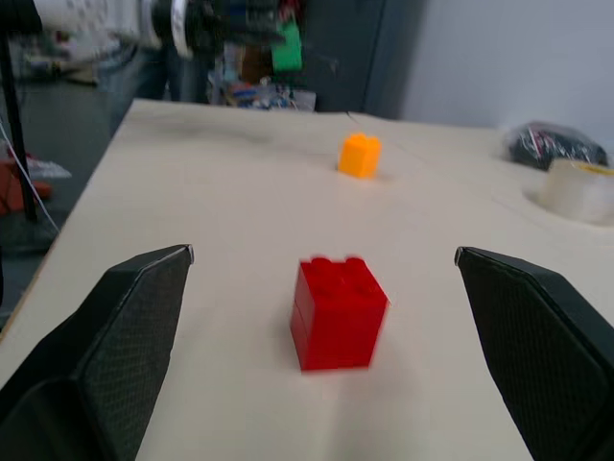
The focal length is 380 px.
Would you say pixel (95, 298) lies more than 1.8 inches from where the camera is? yes
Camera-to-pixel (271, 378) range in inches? 6.1 inches
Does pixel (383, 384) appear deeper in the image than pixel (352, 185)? no
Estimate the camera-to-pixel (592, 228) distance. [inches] 14.9 inches
